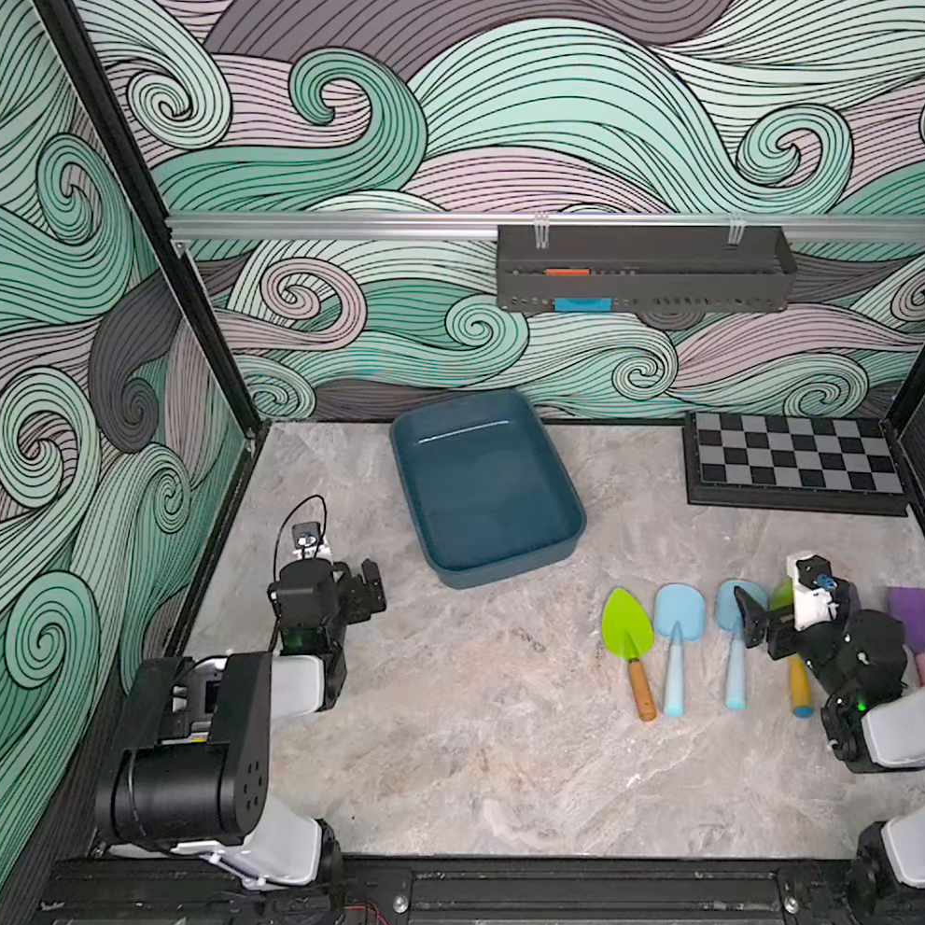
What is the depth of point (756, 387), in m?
1.228
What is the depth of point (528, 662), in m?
0.941
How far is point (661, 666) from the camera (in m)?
0.934
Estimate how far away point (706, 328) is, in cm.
113.5
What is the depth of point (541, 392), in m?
1.218
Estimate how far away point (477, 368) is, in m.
1.182
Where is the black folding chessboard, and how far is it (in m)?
(781, 462), 1.125 m
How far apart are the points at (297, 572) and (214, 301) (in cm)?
56.3
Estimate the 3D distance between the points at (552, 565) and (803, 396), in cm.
58.2
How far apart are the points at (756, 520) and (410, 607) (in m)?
0.562
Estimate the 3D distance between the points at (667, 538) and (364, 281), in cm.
62.7
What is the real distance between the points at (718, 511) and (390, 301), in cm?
62.8
